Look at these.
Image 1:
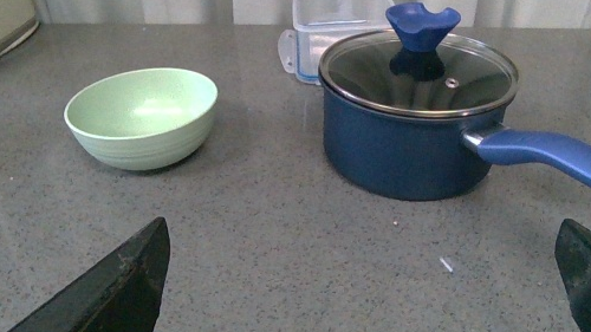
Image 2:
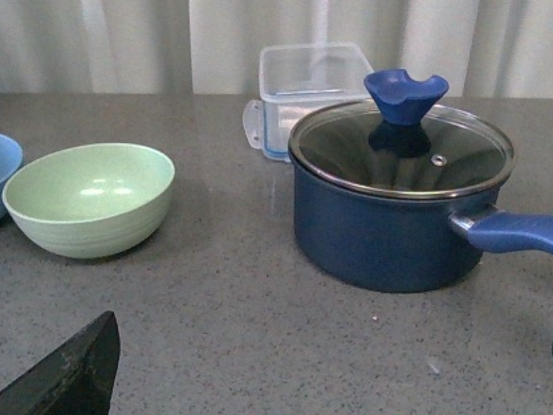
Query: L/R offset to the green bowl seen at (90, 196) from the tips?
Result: 187 millimeters left
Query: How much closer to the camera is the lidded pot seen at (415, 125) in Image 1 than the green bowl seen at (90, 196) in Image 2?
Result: 138 millimeters
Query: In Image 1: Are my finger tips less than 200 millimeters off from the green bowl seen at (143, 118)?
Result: Nope
